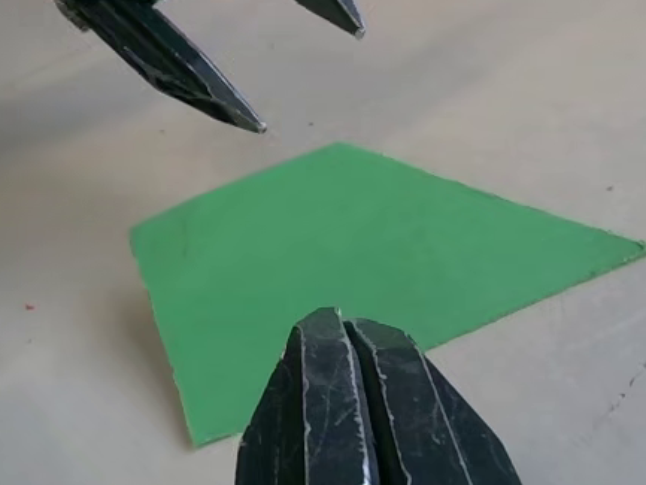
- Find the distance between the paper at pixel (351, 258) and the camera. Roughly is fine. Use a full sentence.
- The image puts the paper at pixel (351, 258) at a depth of 175mm.
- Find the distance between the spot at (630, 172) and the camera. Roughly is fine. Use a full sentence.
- The image puts the spot at (630, 172) at a depth of 183mm.
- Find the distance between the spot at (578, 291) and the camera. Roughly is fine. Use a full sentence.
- The image puts the spot at (578, 291) at a depth of 159mm.
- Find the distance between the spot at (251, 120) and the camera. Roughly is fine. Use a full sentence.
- The image puts the spot at (251, 120) at a depth of 190mm.
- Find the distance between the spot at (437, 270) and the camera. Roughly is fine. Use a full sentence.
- The image puts the spot at (437, 270) at a depth of 170mm.
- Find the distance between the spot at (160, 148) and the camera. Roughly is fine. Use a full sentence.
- The image puts the spot at (160, 148) at a depth of 239mm.
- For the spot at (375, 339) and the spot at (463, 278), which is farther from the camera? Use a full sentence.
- As for the spot at (375, 339) and the spot at (463, 278), the farther away is the spot at (463, 278).
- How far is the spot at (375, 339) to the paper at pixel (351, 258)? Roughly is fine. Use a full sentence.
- In the real scene, the spot at (375, 339) and the paper at pixel (351, 258) are separated by 96mm, point to point.
